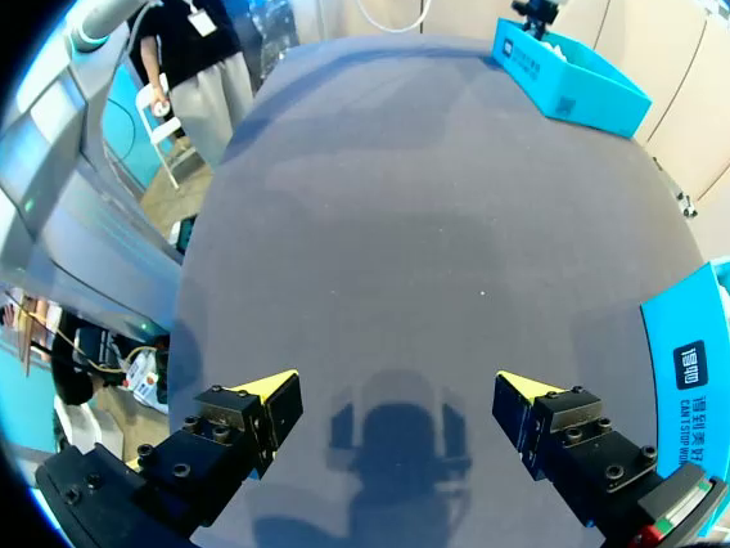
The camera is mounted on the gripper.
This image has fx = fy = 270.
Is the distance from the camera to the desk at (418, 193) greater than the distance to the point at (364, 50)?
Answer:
Nope
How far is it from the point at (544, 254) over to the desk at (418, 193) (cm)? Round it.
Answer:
18 cm
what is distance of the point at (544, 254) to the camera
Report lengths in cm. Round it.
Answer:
28 cm
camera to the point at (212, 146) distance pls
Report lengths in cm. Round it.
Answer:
87 cm
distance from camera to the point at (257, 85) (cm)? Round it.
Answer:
180 cm
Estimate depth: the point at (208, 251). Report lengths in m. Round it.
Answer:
0.34 m
